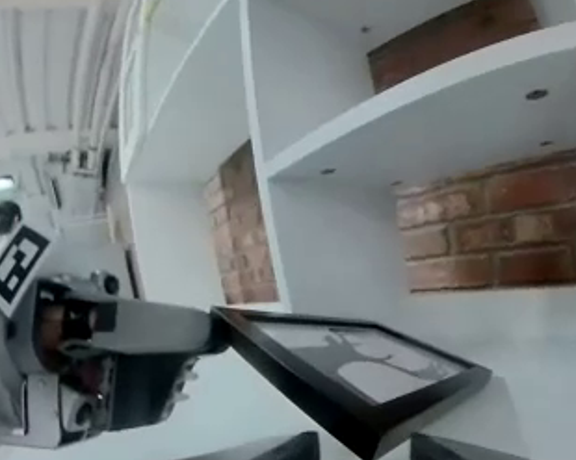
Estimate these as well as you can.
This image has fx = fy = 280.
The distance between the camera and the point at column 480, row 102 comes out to 148 mm.
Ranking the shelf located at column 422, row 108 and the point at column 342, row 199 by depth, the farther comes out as the point at column 342, row 199.
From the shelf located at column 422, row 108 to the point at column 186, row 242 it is 879 mm.
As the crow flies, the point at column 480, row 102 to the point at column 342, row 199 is 198 mm.
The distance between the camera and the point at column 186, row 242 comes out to 932 mm.
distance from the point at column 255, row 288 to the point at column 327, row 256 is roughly 657 mm
